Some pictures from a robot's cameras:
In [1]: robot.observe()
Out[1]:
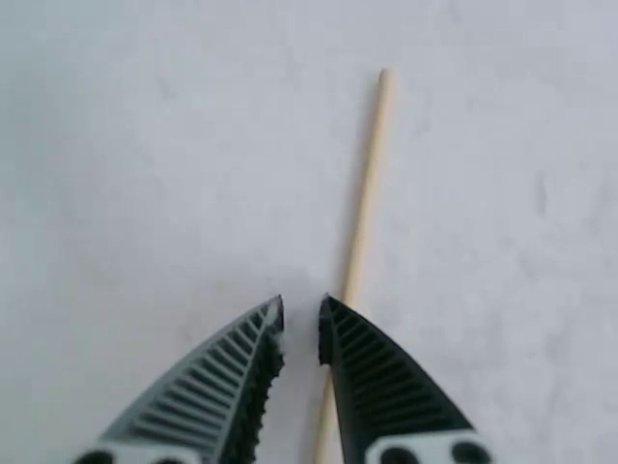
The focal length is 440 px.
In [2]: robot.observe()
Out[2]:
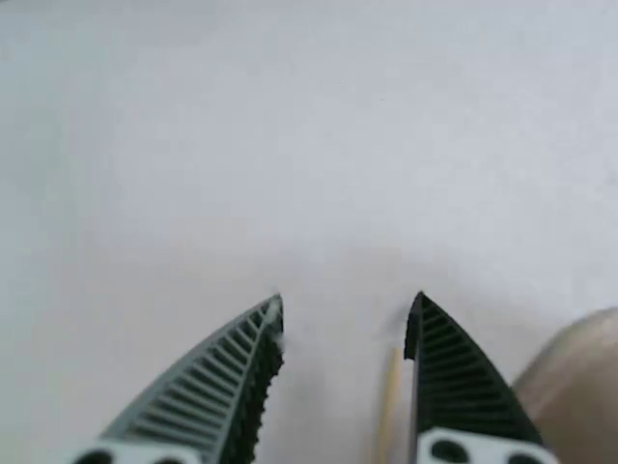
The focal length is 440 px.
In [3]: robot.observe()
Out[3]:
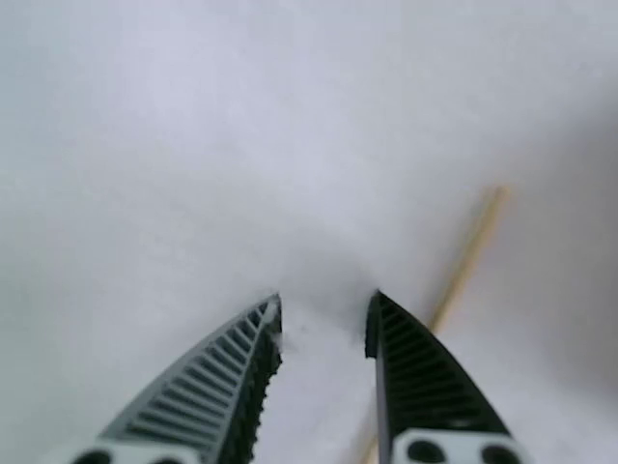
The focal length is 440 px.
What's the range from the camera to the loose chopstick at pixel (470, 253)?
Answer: 136 mm
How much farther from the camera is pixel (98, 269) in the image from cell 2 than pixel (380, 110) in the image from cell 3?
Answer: 74 mm
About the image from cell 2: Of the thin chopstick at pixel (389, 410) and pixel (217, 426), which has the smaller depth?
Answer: pixel (217, 426)
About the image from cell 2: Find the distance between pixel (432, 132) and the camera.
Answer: 195 mm
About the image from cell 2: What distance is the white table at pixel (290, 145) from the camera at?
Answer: 200 mm
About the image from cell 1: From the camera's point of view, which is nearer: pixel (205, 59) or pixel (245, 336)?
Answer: pixel (245, 336)
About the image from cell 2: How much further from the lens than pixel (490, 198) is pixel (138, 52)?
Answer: 43 mm
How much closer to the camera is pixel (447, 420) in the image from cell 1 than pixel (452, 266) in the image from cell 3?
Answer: 51 mm
